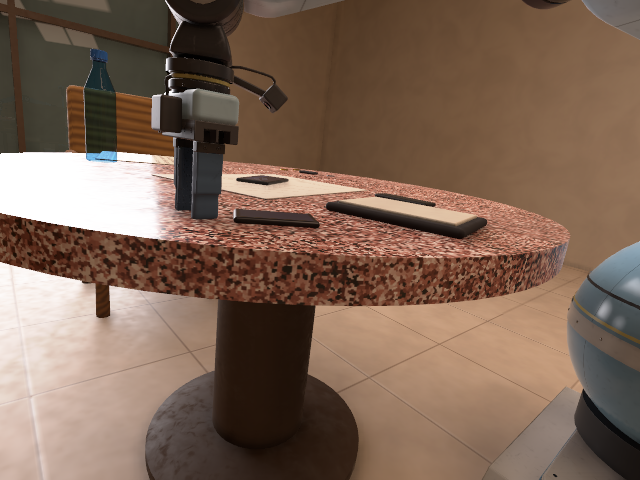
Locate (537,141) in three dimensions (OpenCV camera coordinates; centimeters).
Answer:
(217.7, -98.6, 370.7)

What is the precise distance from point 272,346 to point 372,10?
18.103 feet

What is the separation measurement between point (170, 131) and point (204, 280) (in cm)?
16.5

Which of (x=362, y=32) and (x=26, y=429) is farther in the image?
(x=362, y=32)

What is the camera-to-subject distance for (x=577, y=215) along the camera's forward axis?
3.499m

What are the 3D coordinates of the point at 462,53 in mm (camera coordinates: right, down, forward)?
(1622, -2123, 4217)

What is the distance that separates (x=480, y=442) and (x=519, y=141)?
11.517ft

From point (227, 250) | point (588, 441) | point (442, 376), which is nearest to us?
point (227, 250)

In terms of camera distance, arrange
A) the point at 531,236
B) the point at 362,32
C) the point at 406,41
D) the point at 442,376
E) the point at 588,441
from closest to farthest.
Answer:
the point at 531,236, the point at 588,441, the point at 442,376, the point at 406,41, the point at 362,32

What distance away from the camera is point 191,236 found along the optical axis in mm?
342

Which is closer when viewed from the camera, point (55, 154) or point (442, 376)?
point (55, 154)

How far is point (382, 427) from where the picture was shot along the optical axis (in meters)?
1.174

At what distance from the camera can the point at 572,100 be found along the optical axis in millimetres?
3461

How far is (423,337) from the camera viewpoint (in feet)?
5.907

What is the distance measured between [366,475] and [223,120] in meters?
0.996

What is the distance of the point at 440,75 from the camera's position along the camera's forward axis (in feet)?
14.566

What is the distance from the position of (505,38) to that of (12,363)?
15.390 ft

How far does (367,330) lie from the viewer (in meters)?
1.806

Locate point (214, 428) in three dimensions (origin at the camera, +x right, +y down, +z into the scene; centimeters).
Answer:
(-28.8, 51.5, 101.3)

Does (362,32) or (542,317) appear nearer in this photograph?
(542,317)

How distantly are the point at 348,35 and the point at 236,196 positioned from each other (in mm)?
5744

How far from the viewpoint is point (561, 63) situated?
3.504 metres

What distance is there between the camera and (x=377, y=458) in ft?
3.451
